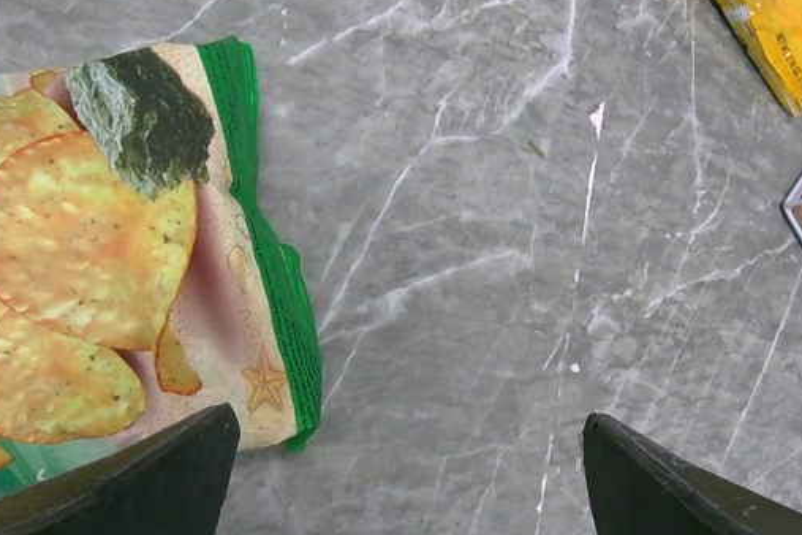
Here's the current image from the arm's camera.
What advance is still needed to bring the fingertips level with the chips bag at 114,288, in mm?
51 millimetres more.

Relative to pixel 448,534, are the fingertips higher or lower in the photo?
The fingertips are higher in the photo.

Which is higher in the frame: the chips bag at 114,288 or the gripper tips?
In the frame, the chips bag at 114,288 appears higher than the gripper tips.

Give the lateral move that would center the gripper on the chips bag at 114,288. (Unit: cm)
Just about 9.2 centimetres left.

